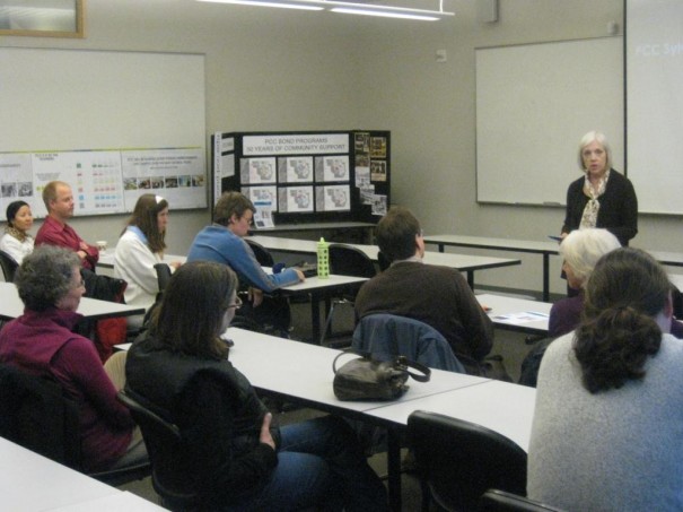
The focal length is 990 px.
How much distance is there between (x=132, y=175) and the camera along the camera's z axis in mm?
8664

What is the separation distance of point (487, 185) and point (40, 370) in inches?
260

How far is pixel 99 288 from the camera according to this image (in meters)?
5.26

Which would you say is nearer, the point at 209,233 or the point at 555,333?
the point at 555,333

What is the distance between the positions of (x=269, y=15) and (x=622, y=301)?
7908 mm

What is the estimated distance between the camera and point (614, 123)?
7887mm

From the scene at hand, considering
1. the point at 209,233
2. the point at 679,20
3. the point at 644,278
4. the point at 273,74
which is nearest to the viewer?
the point at 644,278

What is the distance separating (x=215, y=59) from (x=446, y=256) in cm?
349

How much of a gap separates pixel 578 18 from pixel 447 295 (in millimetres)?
5160

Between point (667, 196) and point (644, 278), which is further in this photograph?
point (667, 196)

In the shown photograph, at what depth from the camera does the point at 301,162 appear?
923 cm

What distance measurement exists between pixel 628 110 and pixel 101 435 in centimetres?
581

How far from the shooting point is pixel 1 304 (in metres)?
4.91

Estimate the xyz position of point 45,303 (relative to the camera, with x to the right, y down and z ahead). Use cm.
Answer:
(-92, 15, 308)

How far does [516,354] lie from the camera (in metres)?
6.70

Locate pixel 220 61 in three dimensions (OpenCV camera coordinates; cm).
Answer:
(-113, -181, 922)

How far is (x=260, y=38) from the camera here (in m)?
9.47

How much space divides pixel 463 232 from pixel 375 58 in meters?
2.06

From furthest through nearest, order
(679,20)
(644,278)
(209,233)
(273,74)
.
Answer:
(273,74) → (679,20) → (209,233) → (644,278)

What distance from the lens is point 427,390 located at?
9.91 ft

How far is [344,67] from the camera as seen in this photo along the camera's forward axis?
10125 millimetres

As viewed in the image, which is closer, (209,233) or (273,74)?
(209,233)

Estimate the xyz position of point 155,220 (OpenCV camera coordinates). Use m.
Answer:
(-1.03, -0.19, 5.48)
